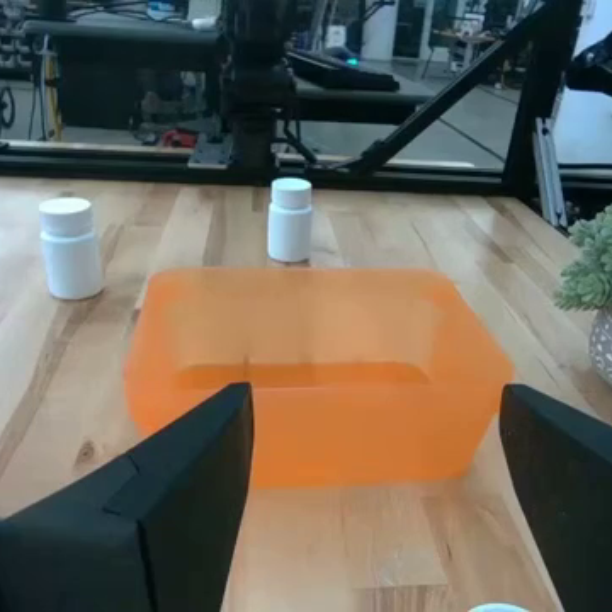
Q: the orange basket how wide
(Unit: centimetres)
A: About 18.7 centimetres.
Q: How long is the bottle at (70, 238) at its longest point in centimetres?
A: About 7.8 centimetres.
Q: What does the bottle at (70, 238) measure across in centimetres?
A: About 3.9 centimetres.
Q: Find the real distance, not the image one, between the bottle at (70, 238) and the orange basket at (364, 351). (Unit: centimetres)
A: About 23.5 centimetres.
